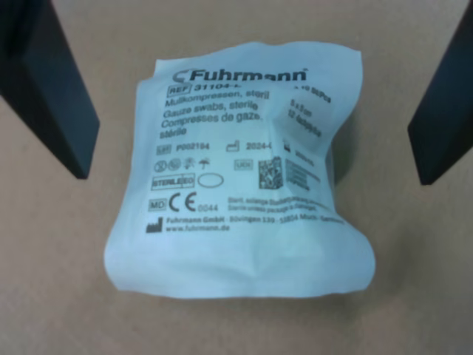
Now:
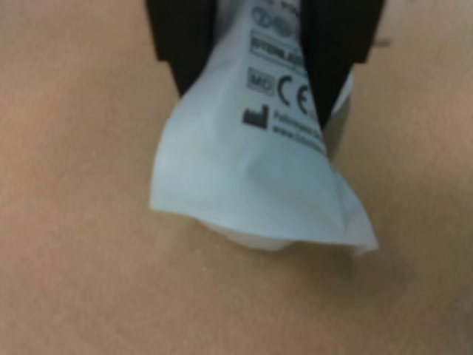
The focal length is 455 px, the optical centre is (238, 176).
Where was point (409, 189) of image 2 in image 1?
[369, 212]
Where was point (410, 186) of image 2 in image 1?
[371, 209]
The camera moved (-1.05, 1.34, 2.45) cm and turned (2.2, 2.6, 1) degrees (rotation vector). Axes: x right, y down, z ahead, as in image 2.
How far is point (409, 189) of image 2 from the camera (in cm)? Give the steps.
In image 1: (369, 212)
Lens distortion: small
With the camera's turn undone = (369, 212) rotated by (-2.2, -2.6, -1) degrees = (348, 227)
Shift in x = 348 - 409 = -61 px
Pixels from centre = 348 - 238 = 110 px
Depth = (focal length · move right - pixels from centre · move ahead) / shift = (455 · (-1.05) - 110 · 2.45) / (-61) = (-477.75 - 269.5) / (-61) = -747.25 / (-61) = 12.2 cm
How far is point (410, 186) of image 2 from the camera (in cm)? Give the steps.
In image 1: (371, 209)
Lens distortion: small
With the camera's turn undone = (371, 209) rotated by (-2.2, -2.6, -1) degrees = (350, 224)
Shift in x = 350 - 410 = -60 px
Pixels from centre = 350 - 238 = 112 px
Depth = (focal length · move right - pixels from centre · move ahead) / shift = (455 · (-1.05) - 112 · 2.45) / (-60) = (-477.75 - 274.4) / (-60) = -752.15 / (-60) = 12.5 cm
